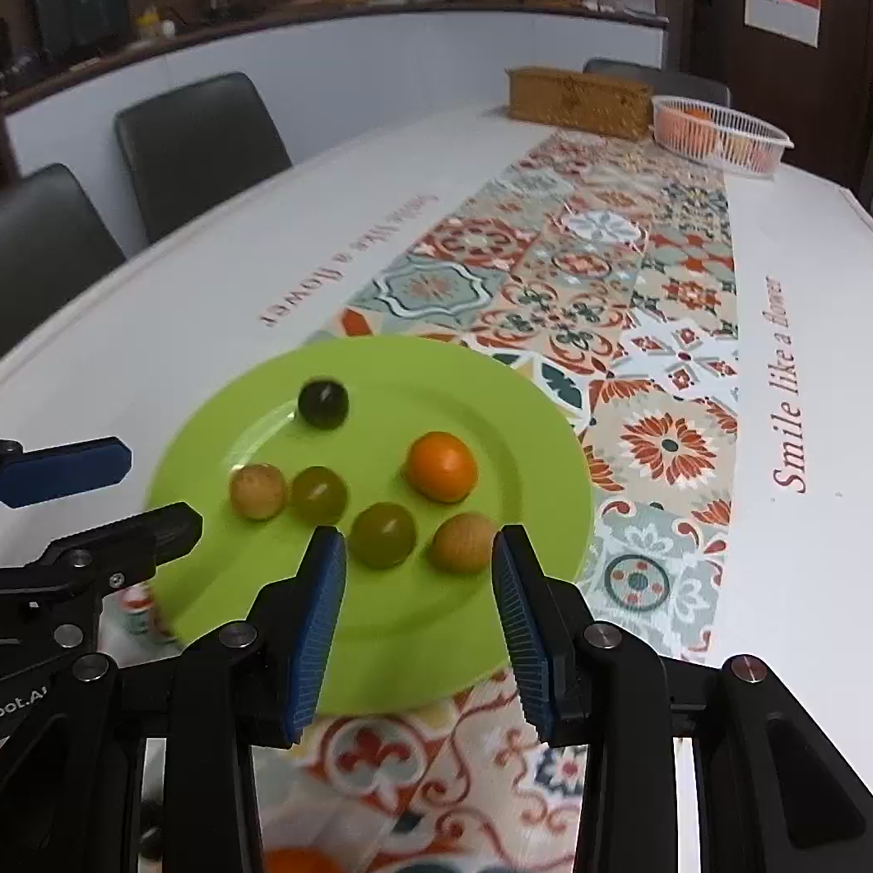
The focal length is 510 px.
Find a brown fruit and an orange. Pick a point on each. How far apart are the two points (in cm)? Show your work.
Brown fruit: pixel (463, 540), depth ≈ 20.5 cm
Orange: pixel (441, 466), depth ≈ 22.9 cm
Gap in the image plane ≈ 3.0 cm
Depth gap = 22.9 - 20.5 = 2.4 cm
Distance = √(gap in the image plane² + depth gap²) = √(3.0² + 2.4²) = 3.8 cm
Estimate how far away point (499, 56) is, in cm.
152.7
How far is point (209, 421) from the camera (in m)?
0.270
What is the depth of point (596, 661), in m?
0.066
